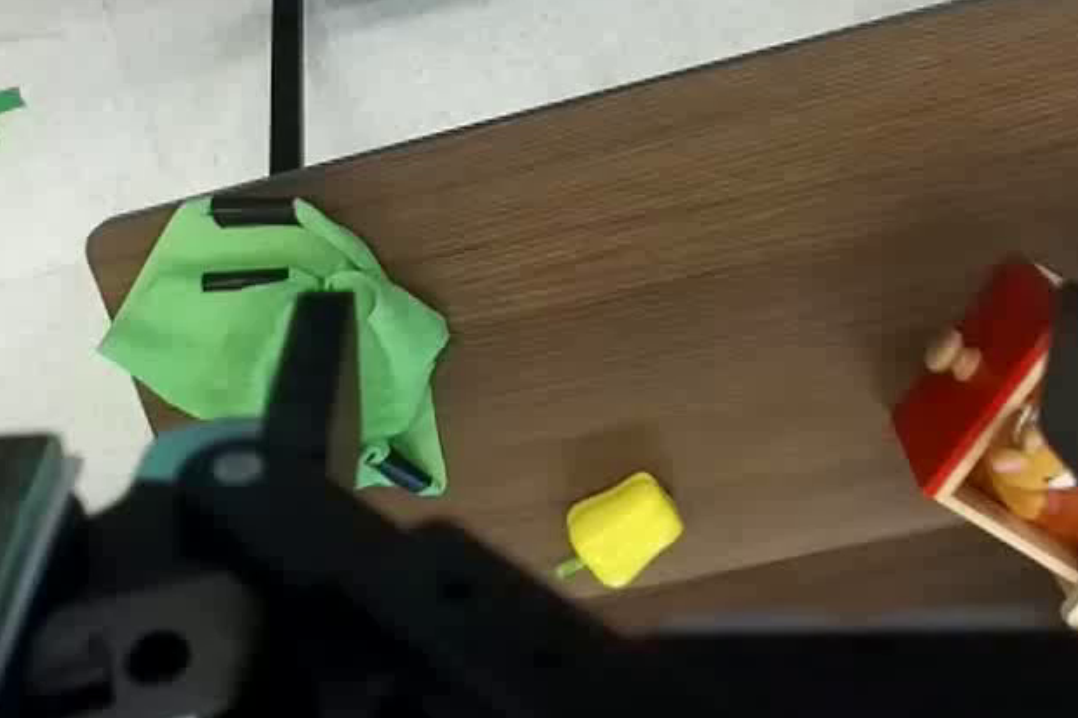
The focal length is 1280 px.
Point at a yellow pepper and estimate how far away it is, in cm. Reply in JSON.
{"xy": [623, 527], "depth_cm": 69.6}
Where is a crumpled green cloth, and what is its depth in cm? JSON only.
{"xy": [209, 324], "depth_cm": 70.1}
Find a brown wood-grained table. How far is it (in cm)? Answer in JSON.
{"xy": [753, 162], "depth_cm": 65.1}
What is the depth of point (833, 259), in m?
0.66
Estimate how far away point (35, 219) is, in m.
1.49
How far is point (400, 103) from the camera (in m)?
1.41
